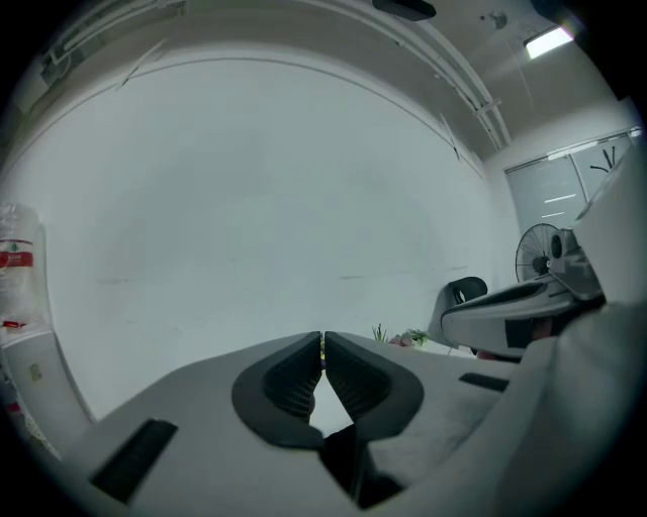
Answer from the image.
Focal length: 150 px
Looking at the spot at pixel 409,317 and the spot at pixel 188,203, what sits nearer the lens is the spot at pixel 188,203.
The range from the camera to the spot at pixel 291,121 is 46.1 centimetres.
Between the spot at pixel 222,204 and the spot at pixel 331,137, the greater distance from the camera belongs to the spot at pixel 331,137.
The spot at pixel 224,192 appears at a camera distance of 37.5 centimetres.
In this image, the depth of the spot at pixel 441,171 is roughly 80.0 centimetres.
